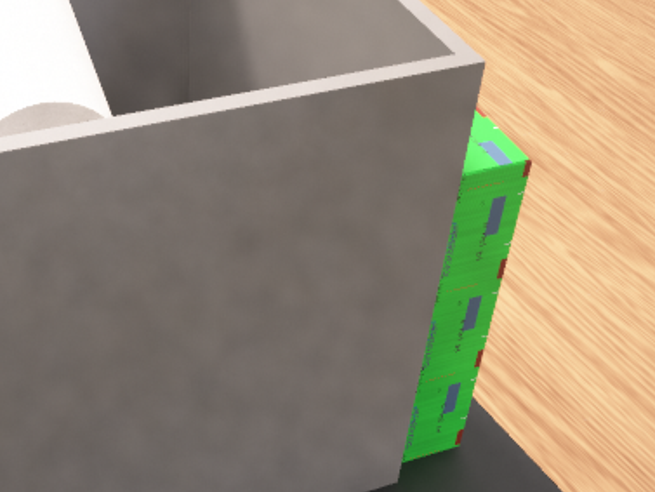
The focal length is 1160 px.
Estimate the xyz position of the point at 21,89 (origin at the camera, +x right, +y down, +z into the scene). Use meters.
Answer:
(-0.109, -0.056, 0.410)

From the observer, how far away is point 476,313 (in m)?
0.497

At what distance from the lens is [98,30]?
24.12 inches

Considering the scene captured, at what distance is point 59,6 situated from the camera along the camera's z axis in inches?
18.65

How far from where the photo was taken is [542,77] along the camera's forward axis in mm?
2148

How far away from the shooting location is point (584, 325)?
1631mm

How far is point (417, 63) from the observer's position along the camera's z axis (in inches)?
15.43

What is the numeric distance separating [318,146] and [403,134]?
1.28 inches

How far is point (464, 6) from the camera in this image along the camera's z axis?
2339 mm

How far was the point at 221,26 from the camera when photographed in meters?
0.594

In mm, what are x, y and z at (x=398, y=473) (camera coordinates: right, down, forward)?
(32, 103, 531)

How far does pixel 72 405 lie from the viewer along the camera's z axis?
1.343 feet

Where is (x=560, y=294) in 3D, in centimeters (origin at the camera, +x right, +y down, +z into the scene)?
(32.9, 6.9, 167.8)
